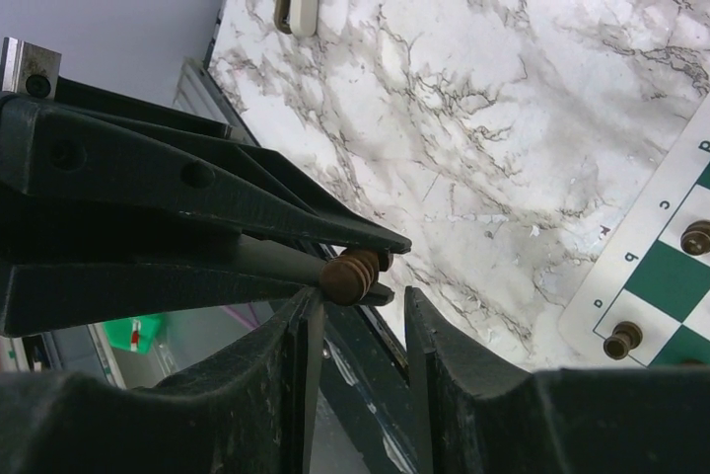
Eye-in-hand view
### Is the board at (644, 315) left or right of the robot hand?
Confirmed: right.

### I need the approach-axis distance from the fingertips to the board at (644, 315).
5.3 centimetres along the approach axis.

